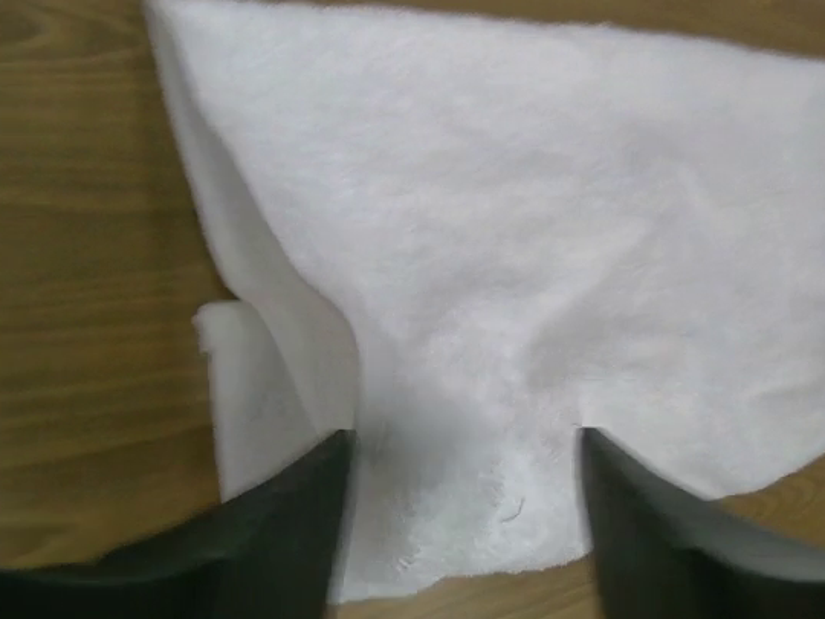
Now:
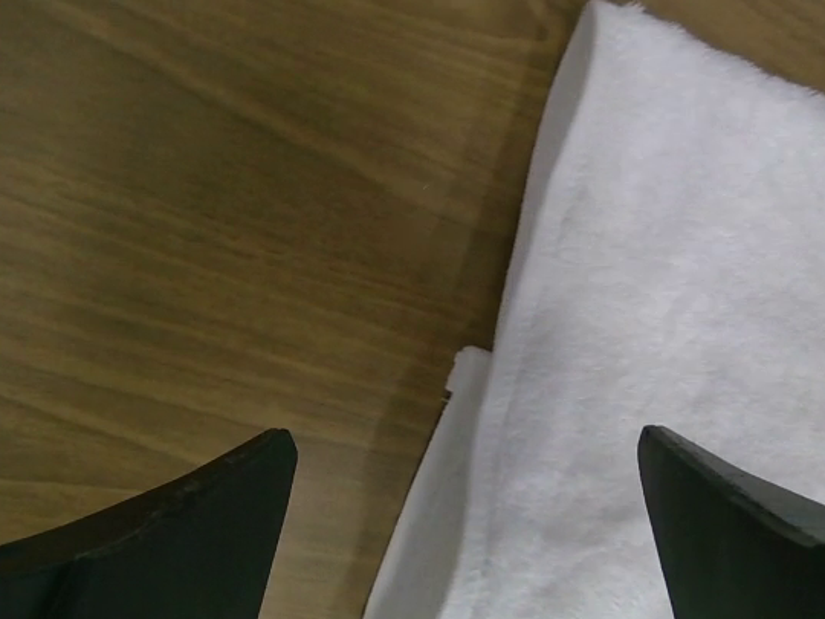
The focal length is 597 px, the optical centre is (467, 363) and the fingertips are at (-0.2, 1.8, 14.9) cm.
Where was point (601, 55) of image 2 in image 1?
[176, 31]
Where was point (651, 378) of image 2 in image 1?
[373, 246]
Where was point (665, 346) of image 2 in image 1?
[368, 220]
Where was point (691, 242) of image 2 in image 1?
[341, 140]
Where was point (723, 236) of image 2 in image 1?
[364, 128]
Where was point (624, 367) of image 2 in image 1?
[345, 243]
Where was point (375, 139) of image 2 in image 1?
[26, 172]
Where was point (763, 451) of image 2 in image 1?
[488, 272]
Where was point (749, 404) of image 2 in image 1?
[458, 241]
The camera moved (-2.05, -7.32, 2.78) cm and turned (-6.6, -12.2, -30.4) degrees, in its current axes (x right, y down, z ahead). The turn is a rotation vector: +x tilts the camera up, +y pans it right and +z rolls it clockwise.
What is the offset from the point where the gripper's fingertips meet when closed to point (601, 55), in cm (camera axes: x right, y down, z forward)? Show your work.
Match in image 1: (176, 31)
Lens distortion: small
Corrected for the turn = (176, 31) rotated by (6.6, 12.2, 30.4) degrees = (524, -120)
Parallax in y = -120 - 55 = -175 px
Pixels from centre = -120 - 363 = -483 px
Depth = (focal length × move down - pixels from centre × move ahead) / parallax = (597 × (-7.32) - (-483) × 2.78) / (-175) = (-4370.04 - (-1342.74)) / (-175) = -3027.3 / (-175) = 17.3 cm
Right of the camera = (x - centre x) × depth / focal length = (601 - 467) × 17.3 / 597 = 3.9 cm
Down from the camera = (y - centre y) × depth / focal length = (55 - 363) × 17.3 / 597 = -8.9 cm
Offset = (right, down, depth) - fingertips = (3.9, -8.9, 17.3) - (-0.2, 1.8, 14.9) = (4.1, -10.7, 2.4) cm
Would closing now pinch that exact spot? no
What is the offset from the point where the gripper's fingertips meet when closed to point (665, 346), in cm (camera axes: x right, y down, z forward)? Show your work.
Match in image 1: (368, 220)
Lens distortion: small
Corrected for the turn = (368, 220) rotated by (6.6, 12.2, 30.4) degrees = (597, 149)
Parallax in y = 149 - 346 = -197 px
Pixels from centre = 149 - 363 = -214 px
Depth = (focal length × move down - pixels from centre × move ahead) / parallax = (597 × (-7.32) - (-214) × 2.78) / (-197) = (-4370.04 - (-594.92)) / (-197) = -3775.12 / (-197) = 19.2 cm
Right of the camera = (x - centre x) × depth / focal length = (665 - 467) × 19.2 / 597 = 6.4 cm
Down from the camera = (y - centre y) × depth / focal length = (346 - 363) × 19.2 / 597 = -0.5 cm
Offset = (right, down, depth) - fingertips = (6.4, -0.5, 19.2) - (-0.2, 1.8, 14.9) = (6.6, -2.3, 4.3) cm
Would closing now pinch that exact spot? no
